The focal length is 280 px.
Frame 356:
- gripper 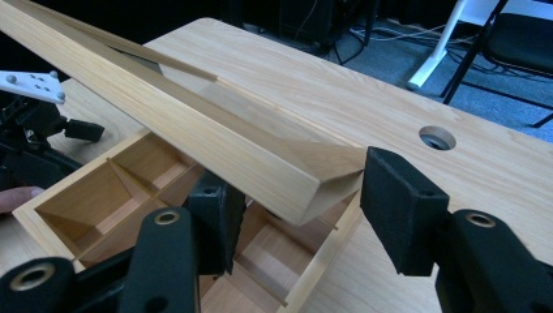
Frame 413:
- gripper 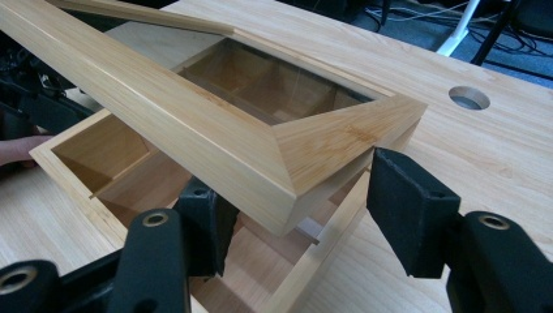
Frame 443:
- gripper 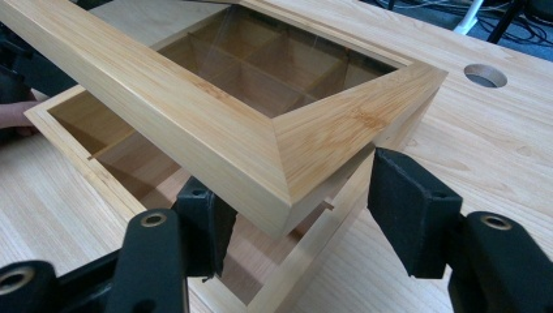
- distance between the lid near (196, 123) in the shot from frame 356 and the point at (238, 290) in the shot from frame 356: 22 centimetres.
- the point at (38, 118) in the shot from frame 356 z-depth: 26 centimetres.
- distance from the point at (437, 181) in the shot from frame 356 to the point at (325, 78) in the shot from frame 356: 25 centimetres.
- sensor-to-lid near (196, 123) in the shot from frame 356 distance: 8 centimetres.
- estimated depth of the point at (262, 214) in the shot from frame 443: 7 centimetres.
